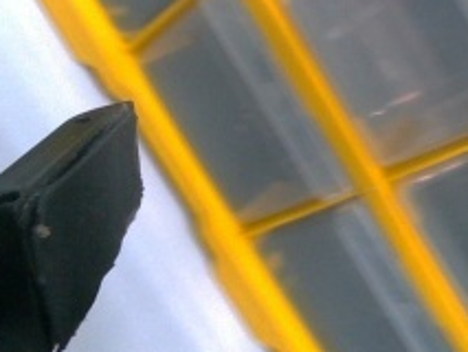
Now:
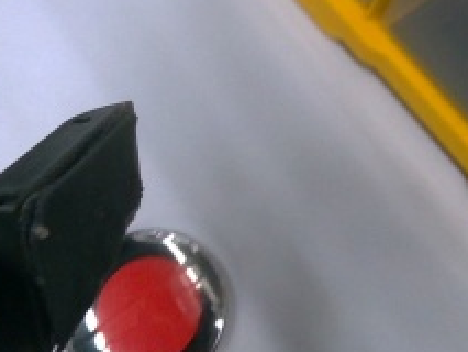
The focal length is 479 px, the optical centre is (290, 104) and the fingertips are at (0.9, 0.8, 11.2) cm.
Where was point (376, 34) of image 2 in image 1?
[130, 69]
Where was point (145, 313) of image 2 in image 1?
out of view
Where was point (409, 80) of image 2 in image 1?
[154, 119]
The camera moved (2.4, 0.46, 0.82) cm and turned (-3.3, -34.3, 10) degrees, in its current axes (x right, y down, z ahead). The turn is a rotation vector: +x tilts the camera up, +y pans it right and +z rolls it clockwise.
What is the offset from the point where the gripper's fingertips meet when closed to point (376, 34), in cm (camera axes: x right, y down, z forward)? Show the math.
In image 1: (130, 69)
Lens distortion: small
With the camera's turn undone = (130, 69) rotated by (3.3, 34.3, -10) degrees = (418, 44)
Shift in x = 418 - 376 = 42 px
Pixels from centre = 418 - 290 = 128 px
Depth = (focal length × move right - pixels from centre × move ahead) / shift = (479 × 2.4 - 128 × 0.82) / 42 = (1149.6 - 104.96) / 42 = 1044.64 / 42 = 24.9 cm
Right of the camera = (x - centre x) × depth / focal length = (376 - 290) × 24.9 / 479 = 4.5 cm
Down from the camera = (y - centre y) × depth / focal length = (34 - 104) × 24.9 / 479 = -3.6 cm
Offset = (right, down, depth) - fingertips = (4.5, -3.6, 24.9) - (0.9, 0.8, 11.2) = (3.6, -4.4, 13.7) cm
Between the fingers? no
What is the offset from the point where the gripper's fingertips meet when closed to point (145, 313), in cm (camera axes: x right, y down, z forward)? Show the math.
In image 1: out of view, so can't triangulate
Estimated depth ≈ 18.6 cm
Right of the camera = (x - centre x) × depth / focal length = (145 - 290) × 18.6 / 479 = -5.6 cm
Down from the camera = (y - centre y) × depth / focal length = (313 - 104) × 18.6 / 479 = 8.1 cm
Offset = (right, down, depth) - fingertips = (-5.6, 8.1, 18.6) - (0.9, 0.8, 11.2) = (-6.5, 7.3, 7.4) cm
Between the fingers? no
